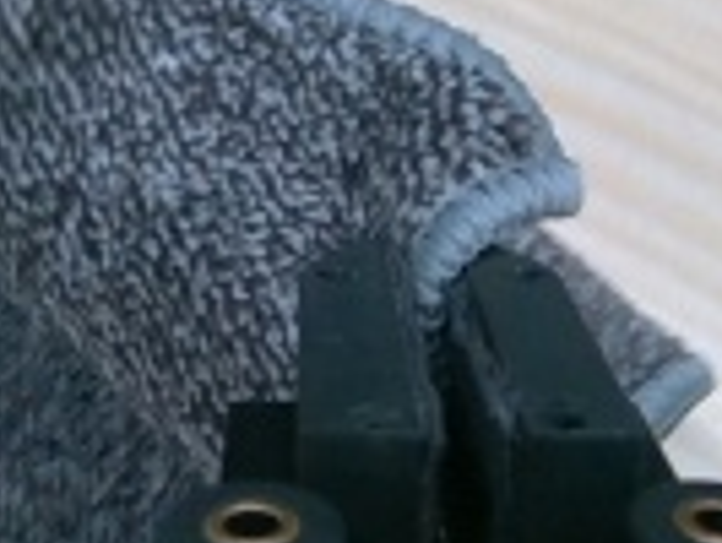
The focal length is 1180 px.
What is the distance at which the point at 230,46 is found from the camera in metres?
0.10

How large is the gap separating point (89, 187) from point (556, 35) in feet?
0.51

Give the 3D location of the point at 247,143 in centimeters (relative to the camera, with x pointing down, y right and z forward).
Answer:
(-1.1, -1.0, 9.9)

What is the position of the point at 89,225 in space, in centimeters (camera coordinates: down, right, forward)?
(-0.4, -2.3, 10.0)

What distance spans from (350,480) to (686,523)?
0.064ft

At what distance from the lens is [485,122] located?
0.329 feet

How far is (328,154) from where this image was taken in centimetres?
9.9

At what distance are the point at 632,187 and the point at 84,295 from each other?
5.36 inches

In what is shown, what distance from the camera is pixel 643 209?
21.3 cm

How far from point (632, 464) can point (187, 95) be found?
0.162 feet

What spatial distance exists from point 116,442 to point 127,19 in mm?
84

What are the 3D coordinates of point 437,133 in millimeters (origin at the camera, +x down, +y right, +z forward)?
(-12, 6, 99)

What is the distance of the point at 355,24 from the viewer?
10.0 centimetres

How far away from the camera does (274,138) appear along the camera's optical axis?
9.9 centimetres

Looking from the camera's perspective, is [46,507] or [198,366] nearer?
[198,366]

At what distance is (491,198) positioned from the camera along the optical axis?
0.322 ft

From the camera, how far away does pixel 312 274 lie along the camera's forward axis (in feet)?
0.30

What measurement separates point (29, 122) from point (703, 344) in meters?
0.13

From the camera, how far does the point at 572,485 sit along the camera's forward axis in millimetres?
72
